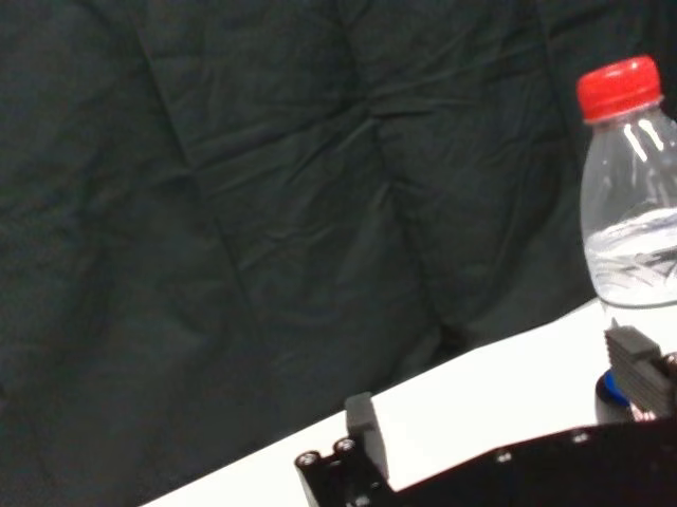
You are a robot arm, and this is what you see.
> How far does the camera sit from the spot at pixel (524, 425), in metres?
Depth: 0.474 metres.
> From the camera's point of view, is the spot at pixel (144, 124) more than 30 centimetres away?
yep
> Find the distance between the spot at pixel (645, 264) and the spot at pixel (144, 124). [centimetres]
Roughly 38.9 centimetres in a straight line.
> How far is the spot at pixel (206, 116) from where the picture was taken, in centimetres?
It's about 52.3 centimetres away.
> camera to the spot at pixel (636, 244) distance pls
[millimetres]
Looks like 276 millimetres.
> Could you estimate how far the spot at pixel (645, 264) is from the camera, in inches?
Around 10.8 inches.
